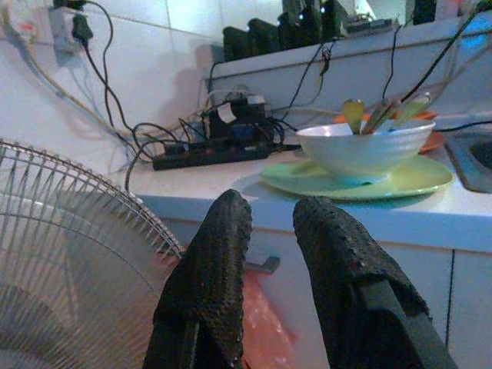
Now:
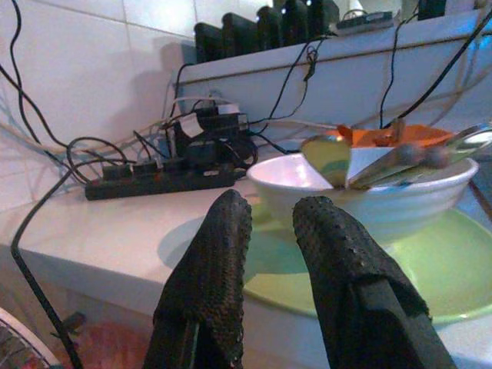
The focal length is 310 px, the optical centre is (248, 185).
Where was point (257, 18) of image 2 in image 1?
[278, 23]
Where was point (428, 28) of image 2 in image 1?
[421, 31]
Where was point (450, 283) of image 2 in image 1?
[421, 187]
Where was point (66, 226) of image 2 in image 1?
[153, 183]
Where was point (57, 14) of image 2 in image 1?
[123, 25]
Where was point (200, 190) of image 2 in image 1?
[241, 161]
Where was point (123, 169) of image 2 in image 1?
[180, 146]
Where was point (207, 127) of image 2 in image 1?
[239, 115]
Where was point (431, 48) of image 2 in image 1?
[423, 47]
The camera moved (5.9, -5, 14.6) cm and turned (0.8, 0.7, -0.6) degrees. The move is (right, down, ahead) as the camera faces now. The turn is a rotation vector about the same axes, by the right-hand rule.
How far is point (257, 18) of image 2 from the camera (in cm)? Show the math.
Match in image 1: (278, 23)
Lens distortion: small
Without the rotation = (278, 23) rotated by (-0.8, -0.7, 0.6) degrees = (276, 29)
Parallax in x = 276 - 257 = 19 px
Pixels from centre = 276 - 248 = 28 px
Depth = (focal length × move right - pixels from centre × move ahead) / parallax = (310 × 5.9 - 28 × 14.6) / 19 = (1829 - 408.8) / 19 = 1420.2 / 19 = 74.7 cm
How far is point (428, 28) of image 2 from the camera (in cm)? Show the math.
Match in image 1: (421, 31)
Lens distortion: small
Without the rotation = (421, 31) rotated by (-0.8, -0.7, 0.6) degrees = (416, 39)
Parallax in x = 416 - 428 = -12 px
Pixels from centre = 416 - 248 = 168 px
Depth = (focal length × move right - pixels from centre × move ahead) / parallax = (310 × 5.9 - 168 × 14.6) / (-12) = (1829 - 2452.8) / (-12) = -623.8 / (-12) = 52.0 cm
